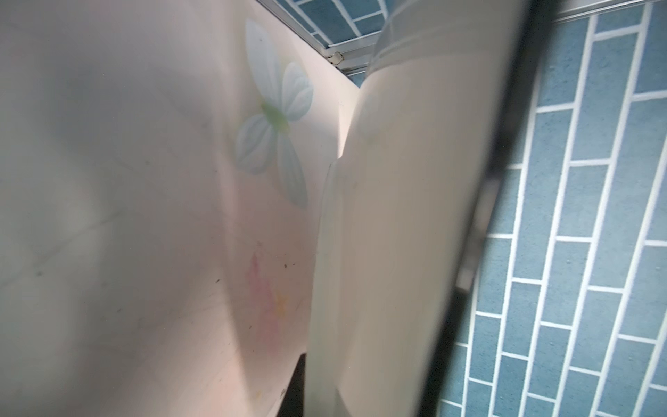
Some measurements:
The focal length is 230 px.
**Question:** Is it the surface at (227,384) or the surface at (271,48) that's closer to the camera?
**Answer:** The surface at (227,384)

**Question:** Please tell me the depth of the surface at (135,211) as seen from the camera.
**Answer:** 8.6cm

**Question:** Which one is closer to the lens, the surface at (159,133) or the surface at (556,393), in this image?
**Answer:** The surface at (159,133)

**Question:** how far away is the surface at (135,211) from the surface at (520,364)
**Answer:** 52.2cm

